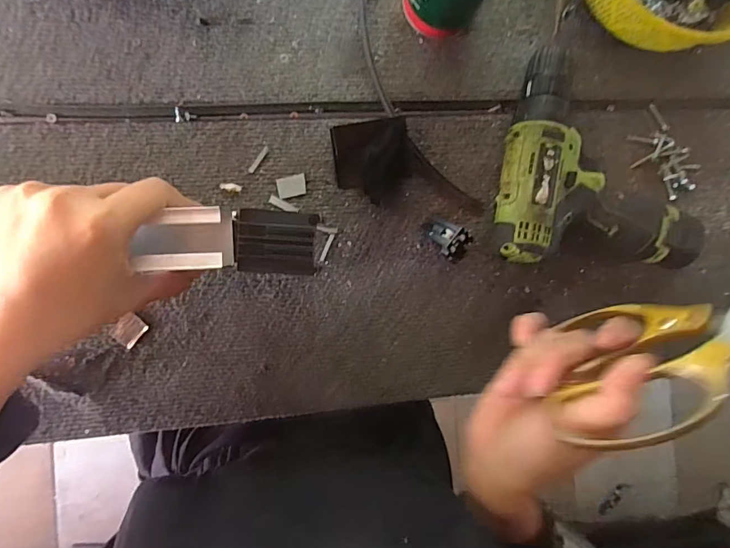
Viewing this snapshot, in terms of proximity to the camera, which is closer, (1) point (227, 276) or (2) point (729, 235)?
(1) point (227, 276)

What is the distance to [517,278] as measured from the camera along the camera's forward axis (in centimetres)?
41.0

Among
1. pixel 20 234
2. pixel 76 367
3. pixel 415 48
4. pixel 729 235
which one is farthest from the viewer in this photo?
pixel 729 235

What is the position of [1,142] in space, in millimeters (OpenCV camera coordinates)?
(-280, -101, 335)

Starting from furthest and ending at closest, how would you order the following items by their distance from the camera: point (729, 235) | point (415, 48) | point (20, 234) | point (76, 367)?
point (729, 235) > point (415, 48) > point (76, 367) > point (20, 234)

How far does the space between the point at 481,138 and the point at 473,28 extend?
0.101 meters

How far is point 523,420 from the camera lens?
24.3 centimetres

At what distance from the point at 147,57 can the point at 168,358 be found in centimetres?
24.5

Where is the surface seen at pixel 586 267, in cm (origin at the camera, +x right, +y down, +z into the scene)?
(21.0, -0.6, 41.6)

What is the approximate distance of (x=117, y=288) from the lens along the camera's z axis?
23.7 cm

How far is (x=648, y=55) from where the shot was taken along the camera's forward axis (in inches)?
16.95

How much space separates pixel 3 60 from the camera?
0.332 m

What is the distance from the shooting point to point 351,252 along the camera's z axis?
38.2 centimetres

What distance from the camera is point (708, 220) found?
443 mm

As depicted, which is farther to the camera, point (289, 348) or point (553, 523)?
point (553, 523)

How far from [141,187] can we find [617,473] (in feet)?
5.583

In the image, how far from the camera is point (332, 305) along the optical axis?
0.380 meters

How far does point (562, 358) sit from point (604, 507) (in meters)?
1.535

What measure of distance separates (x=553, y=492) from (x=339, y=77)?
1515 mm

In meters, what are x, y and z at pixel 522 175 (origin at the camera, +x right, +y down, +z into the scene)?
(0.131, -0.081, 0.363)

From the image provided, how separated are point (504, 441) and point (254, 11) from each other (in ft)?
1.242

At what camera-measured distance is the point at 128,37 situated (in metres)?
0.348

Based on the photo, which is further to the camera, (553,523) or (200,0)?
(553,523)
